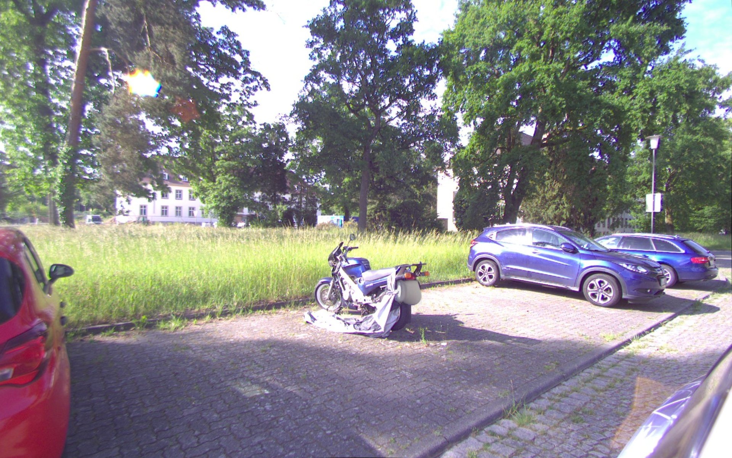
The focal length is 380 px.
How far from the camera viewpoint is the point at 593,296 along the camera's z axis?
7791 millimetres

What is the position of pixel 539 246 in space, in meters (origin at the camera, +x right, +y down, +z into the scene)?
(4.11, 0.48, 8.74)

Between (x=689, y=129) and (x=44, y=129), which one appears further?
(x=689, y=129)

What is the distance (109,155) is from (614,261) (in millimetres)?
19762

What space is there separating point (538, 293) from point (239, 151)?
4443 cm

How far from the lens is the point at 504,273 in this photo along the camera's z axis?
936cm

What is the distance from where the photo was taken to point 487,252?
31.6 feet

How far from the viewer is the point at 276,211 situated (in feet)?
153

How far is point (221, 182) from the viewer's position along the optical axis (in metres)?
44.8

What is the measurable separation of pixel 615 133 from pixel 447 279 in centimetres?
3044

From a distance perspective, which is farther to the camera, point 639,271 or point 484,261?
point 484,261

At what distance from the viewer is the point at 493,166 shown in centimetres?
2944

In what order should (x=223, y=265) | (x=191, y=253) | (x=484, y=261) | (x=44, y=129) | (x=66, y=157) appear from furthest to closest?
(x=44, y=129) → (x=66, y=157) → (x=484, y=261) → (x=223, y=265) → (x=191, y=253)

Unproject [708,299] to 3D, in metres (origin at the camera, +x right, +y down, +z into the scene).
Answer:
(8.18, 1.70, 8.92)

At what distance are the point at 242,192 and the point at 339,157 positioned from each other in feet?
75.0

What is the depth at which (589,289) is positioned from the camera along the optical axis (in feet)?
26.0

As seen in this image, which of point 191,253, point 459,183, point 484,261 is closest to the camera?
point 191,253

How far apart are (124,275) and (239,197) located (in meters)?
40.5

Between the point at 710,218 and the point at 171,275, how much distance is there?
80.0m

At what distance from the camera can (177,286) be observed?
20.4ft

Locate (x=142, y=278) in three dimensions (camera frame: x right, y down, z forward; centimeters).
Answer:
(-340, 81, 588)

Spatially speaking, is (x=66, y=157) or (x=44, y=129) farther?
(x=44, y=129)

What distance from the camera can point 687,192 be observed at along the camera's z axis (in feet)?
172
